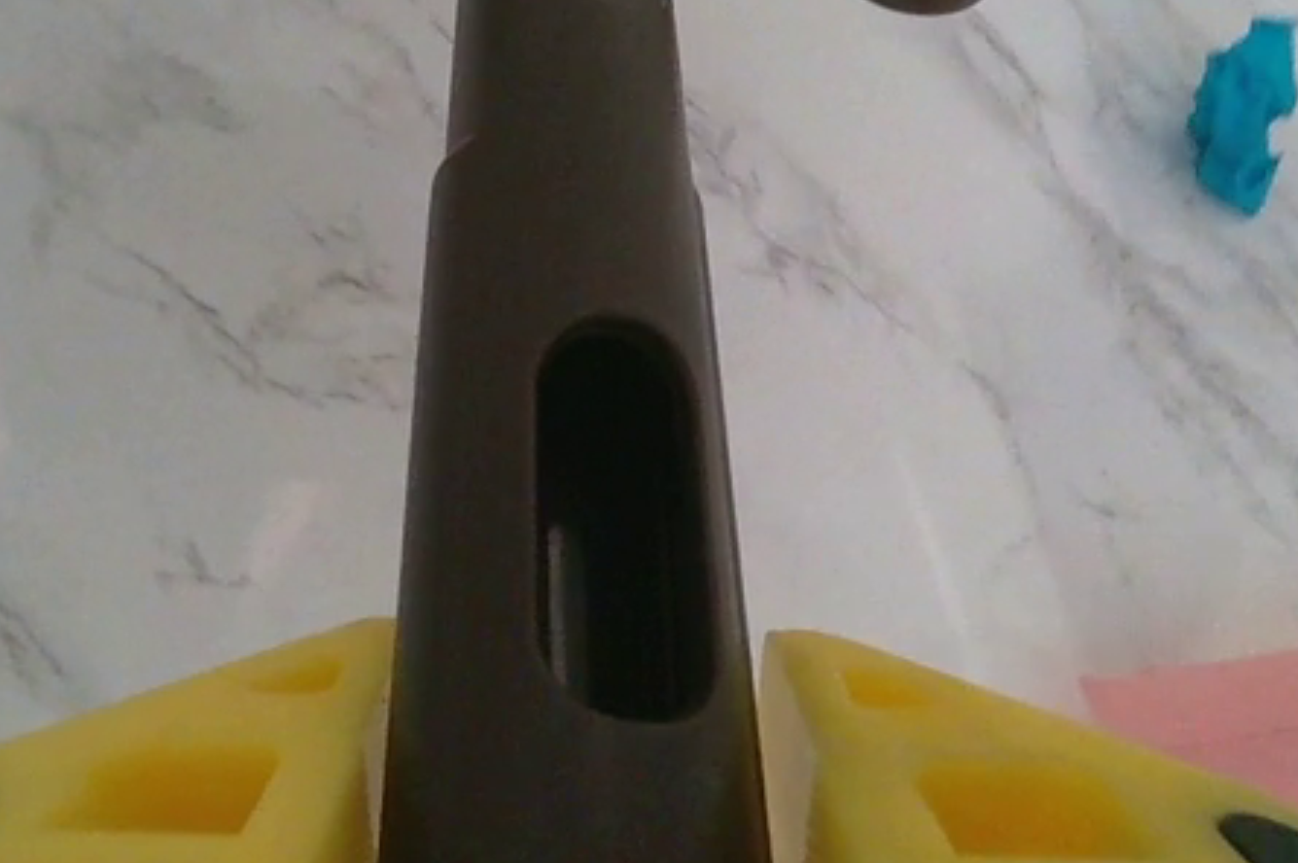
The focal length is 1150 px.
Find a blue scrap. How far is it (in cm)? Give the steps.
Position in the image: (1246, 88)
Edges: (1218, 196), (1269, 17)
Apparent size = sqrt((1269 - 1218)**2 + (196 - 17)**2) = 186 px
Real size ~ 5.7 cm
Depth = focal length * real size / apparent size = 1150 * 5.7 / 186 = 35.2 cm
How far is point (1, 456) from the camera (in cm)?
18.4
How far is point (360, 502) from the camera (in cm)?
20.6
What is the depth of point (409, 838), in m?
0.065
